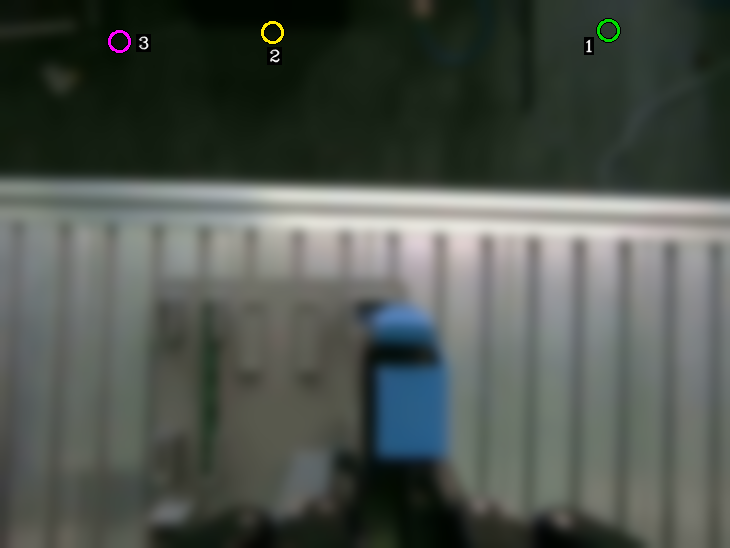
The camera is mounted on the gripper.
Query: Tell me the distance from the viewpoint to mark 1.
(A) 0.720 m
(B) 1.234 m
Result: B
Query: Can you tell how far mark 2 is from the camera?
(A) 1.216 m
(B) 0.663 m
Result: A
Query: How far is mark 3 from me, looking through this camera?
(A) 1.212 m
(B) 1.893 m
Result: A
